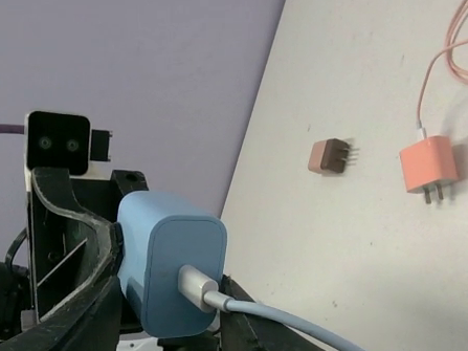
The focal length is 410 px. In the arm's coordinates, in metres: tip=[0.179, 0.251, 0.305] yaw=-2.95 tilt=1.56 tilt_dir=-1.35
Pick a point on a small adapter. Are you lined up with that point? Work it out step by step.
Small adapter: pixel (429, 166)
Going straight down, the gripper lands: right of the picture
Error right in the picture ≈ -0.024 m
Error up in the picture ≈ 0.206 m
Picture right, in the arm's axes = (cos(yaw), sin(yaw)) = (cos(-2.95), sin(-2.95)) = (-0.982, -0.190)
Picture up, in the arm's axes = (-sin(yaw), cos(yaw)) = (0.190, -0.982)
Move = error right × picture right + error up × picture up = -0.024 × (-0.982, -0.190) + 0.206 × (0.190, -0.982) = (0.063, -0.198) m
Target = tip + move = (0.179, 0.251) + (0.063, -0.198) = (0.242, 0.053) m
Length of the move = √(0.063² + (-0.198)²) = 0.208 m
Lined up (within 0.02 m)? 0.208 ≥ 0.02, so no
